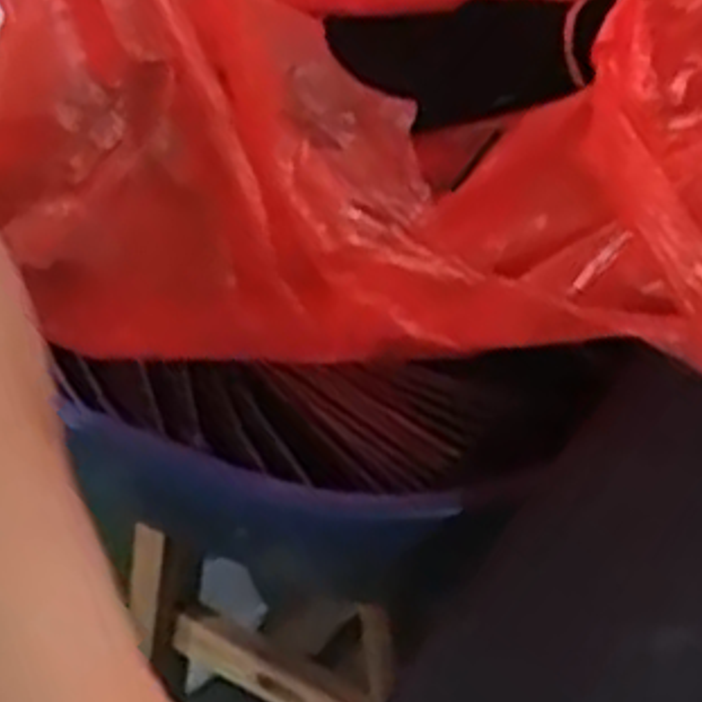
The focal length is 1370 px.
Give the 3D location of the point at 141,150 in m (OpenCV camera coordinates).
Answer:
(-0.063, -0.061, 0.420)

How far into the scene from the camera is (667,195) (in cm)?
29.0

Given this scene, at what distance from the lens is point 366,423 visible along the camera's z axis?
1.791 feet

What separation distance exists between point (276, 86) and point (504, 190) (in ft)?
0.25

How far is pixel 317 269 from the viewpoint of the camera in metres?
0.38

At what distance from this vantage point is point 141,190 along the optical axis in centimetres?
41.7

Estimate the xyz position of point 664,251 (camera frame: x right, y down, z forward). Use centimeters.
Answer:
(6.9, -2.2, 29.5)

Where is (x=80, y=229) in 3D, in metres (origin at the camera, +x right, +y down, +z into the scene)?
(-0.083, -0.038, 0.432)

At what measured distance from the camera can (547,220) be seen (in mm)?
386

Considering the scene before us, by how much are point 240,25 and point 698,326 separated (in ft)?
0.65

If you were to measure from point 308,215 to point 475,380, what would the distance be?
0.663 ft

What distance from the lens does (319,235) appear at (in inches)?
14.93

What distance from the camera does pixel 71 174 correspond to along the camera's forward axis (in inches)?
17.84

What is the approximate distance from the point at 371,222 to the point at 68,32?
149 mm

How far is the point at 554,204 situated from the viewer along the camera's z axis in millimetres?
384

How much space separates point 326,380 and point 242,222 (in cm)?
16.2

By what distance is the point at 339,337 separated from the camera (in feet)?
1.27
